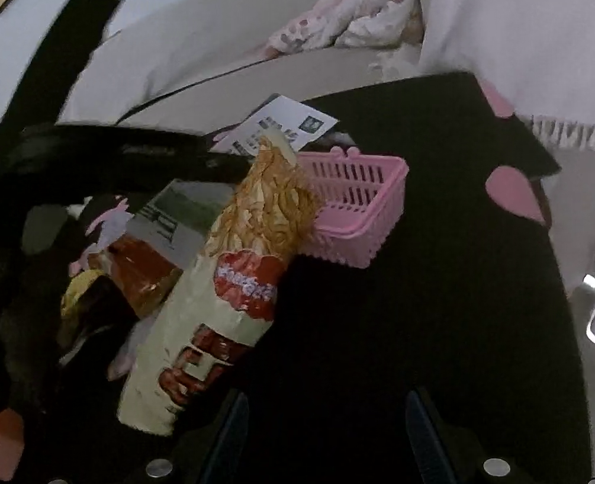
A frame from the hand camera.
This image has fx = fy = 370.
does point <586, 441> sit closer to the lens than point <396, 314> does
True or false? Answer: True.
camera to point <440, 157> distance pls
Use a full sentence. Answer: From where the picture was taken, point <440, 157> is about 22.4 centimeters away.
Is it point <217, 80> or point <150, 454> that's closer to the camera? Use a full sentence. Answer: Between point <217, 80> and point <150, 454>, the one closer to the camera is point <150, 454>.
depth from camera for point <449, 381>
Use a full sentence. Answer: Point <449, 381> sits 12.1 centimeters from the camera.
